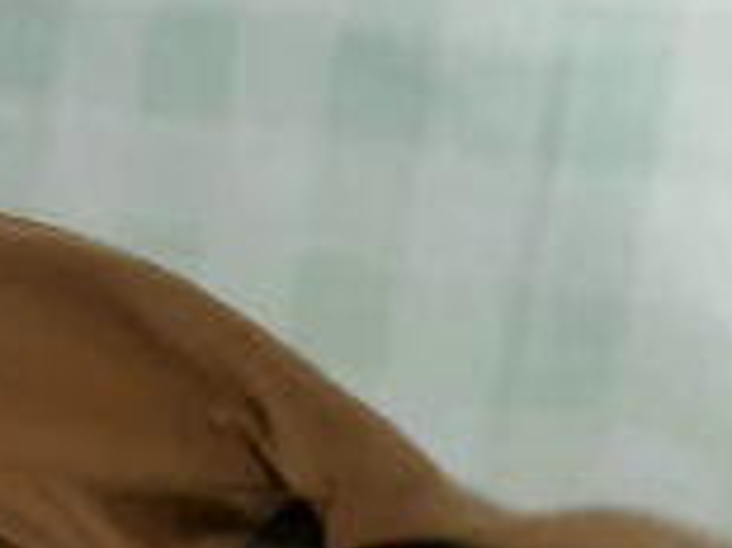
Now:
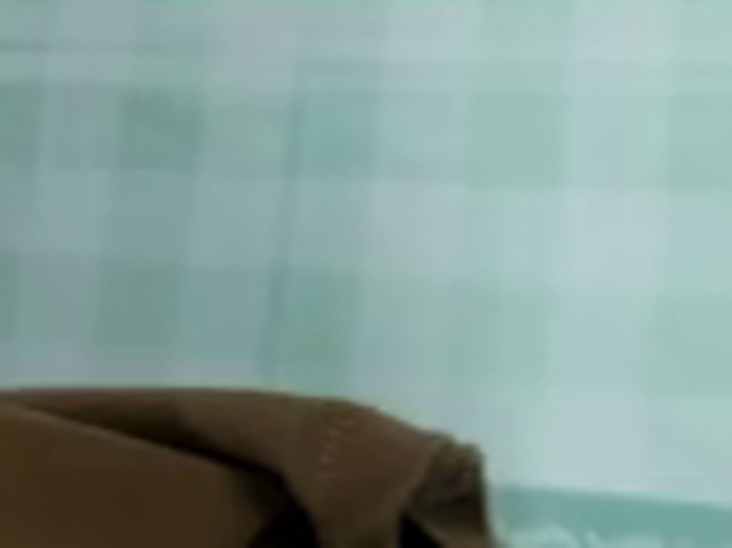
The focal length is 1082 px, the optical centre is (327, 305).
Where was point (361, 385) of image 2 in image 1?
[624, 490]
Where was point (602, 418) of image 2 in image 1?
out of view
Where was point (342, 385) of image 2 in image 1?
[598, 486]
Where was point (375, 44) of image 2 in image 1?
[678, 16]
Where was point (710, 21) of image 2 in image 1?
out of view
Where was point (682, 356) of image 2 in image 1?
out of view
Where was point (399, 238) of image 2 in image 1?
[691, 297]
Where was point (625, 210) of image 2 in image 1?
out of view
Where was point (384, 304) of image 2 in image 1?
[664, 386]
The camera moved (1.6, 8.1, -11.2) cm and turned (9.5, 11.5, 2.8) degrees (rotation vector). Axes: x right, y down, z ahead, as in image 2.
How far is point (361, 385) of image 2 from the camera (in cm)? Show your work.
In image 1: (624, 490)
Lens distortion: small
Corrected for the turn = (624, 490) rotated by (-9.5, -11.5, -2.8) degrees = (420, 662)
Disparity in y = 662 - 385 = 277 px
Pixels from centre = 662 - 305 = 357 px
Depth = (focal length * move down - pixels from centre * move ahead) / disparity = (1082 * 8.1 - 357 * (-11.2)) / 277 = (8764.2 - (-3998.4)) / 277 = 12762.6 / 277 = 46.1 cm
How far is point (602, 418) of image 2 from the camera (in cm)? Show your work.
In image 1: out of view, so can't triangulate
Depth by eye ~ 43.9 cm
